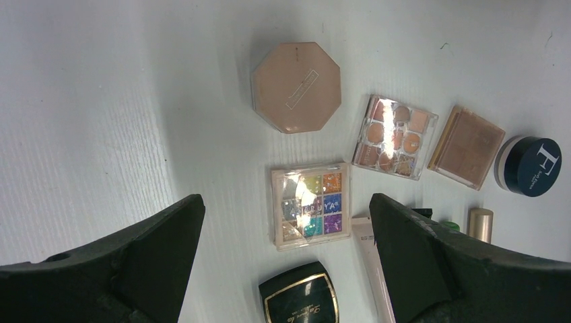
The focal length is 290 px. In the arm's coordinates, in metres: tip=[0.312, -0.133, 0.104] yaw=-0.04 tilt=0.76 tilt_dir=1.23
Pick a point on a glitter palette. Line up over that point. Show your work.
Glitter palette: pixel (312, 188)
Spot straight below the gripper: (255, 167)
Offset right in the image ≈ 0.049 m
Offset up in the image ≈ -0.019 m
Image right, in the arm's axes = (cos(yaw), sin(yaw)) = (cos(-0.04), sin(-0.04)) = (0.999, -0.040)
Image up, in the arm's axes = (-sin(yaw), cos(yaw)) = (0.040, 0.999)
Move = offset right × image right + offset up × image up = 0.049 × (0.999, -0.040) + (-0.019) × (0.040, 0.999) = (0.048, -0.021) m
Target = tip + move = (0.312, -0.133) + (0.048, -0.021) = (0.360, -0.154) m
Length of the move = √(0.048² + (-0.021)²) = 0.052 m
Lined up to begin with (within 0.02 m)? 0.052 ≥ 0.02, so no
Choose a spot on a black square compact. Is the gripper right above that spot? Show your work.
Black square compact: pixel (298, 293)
Spot straight below the gripper: (255, 167)
Offset right in the image ≈ 0.033 m
Offset up in the image ≈ -0.111 m
Image right, in the arm's axes = (cos(yaw), sin(yaw)) = (cos(-0.04), sin(-0.04)) = (0.999, -0.040)
Image up, in the arm's axes = (-sin(yaw), cos(yaw)) = (0.040, 0.999)
Move = offset right × image right + offset up × image up = 0.033 × (0.999, -0.040) + (-0.111) × (0.040, 0.999) = (0.029, -0.112) m
Target = tip + move = (0.312, -0.133) + (0.029, -0.112) = (0.341, -0.245) m
Length of the move = √(0.029² + (-0.112)²) = 0.116 m
Lined up (within 0.02 m)? 0.116 ≥ 0.02, so no
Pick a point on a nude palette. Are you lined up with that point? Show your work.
Nude palette: pixel (397, 129)
Spot straight below the gripper: (255, 167)
Offset right in the image ≈ 0.131 m
Offset up in the image ≈ 0.029 m
Image right, in the arm's axes = (cos(yaw), sin(yaw)) = (cos(-0.04), sin(-0.04)) = (0.999, -0.040)
Image up, in the arm's axes = (-sin(yaw), cos(yaw)) = (0.040, 0.999)
Move = offset right × image right + offset up × image up = 0.131 × (0.999, -0.040) + 0.029 × (0.040, 0.999) = (0.132, 0.024) m
Target = tip + move = (0.312, -0.133) + (0.132, 0.024) = (0.444, -0.109) m
Length of the move = √(0.132² + 0.024²) = 0.134 m
Lined up (within 0.02 m)? 0.134 ≥ 0.02, so no
